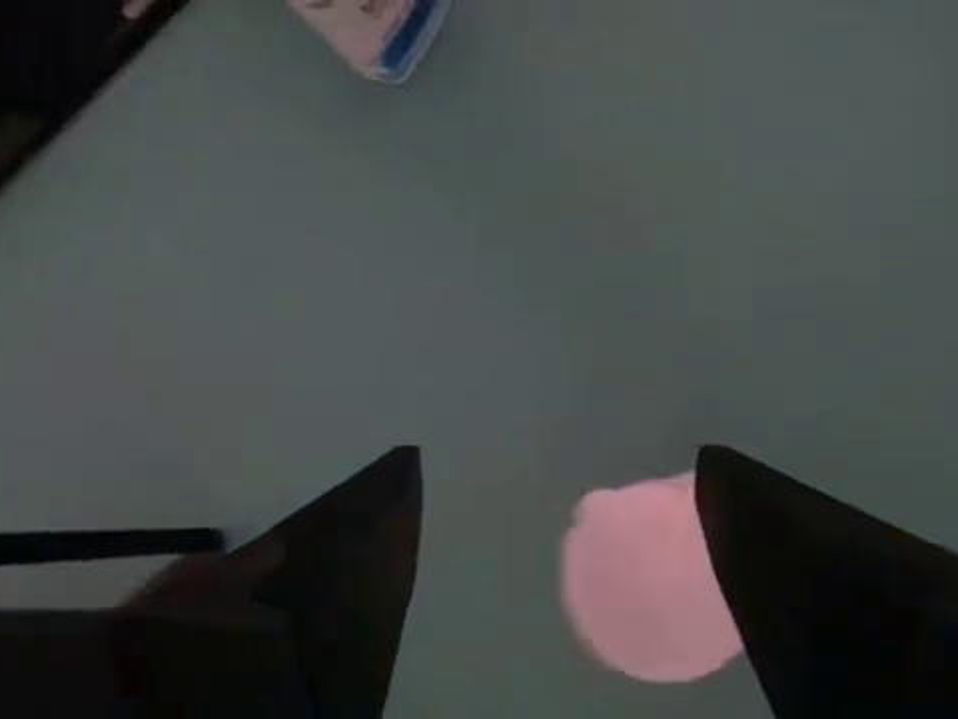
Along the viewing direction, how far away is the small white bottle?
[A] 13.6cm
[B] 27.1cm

[B] 27.1cm

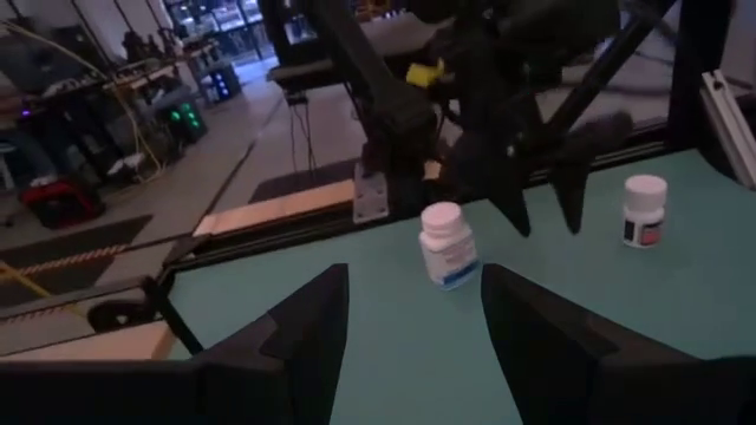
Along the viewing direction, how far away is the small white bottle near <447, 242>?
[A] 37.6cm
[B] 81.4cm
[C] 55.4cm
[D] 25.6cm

[A] 37.6cm

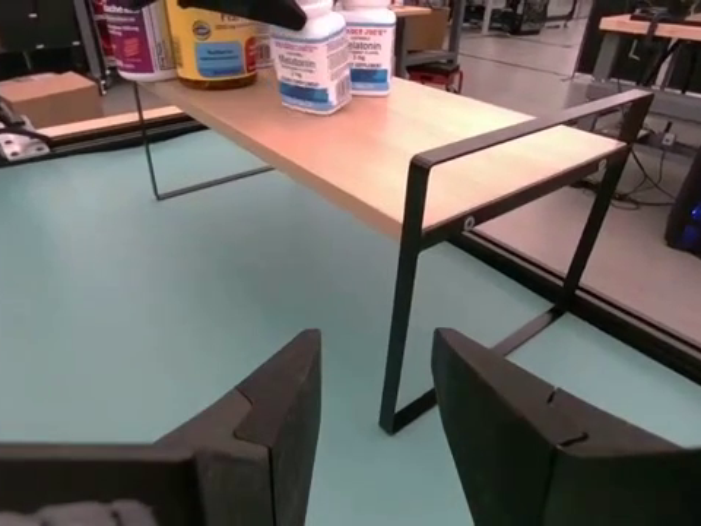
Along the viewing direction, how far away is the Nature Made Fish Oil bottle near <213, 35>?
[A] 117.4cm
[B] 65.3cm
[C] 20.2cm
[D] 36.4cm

[D] 36.4cm

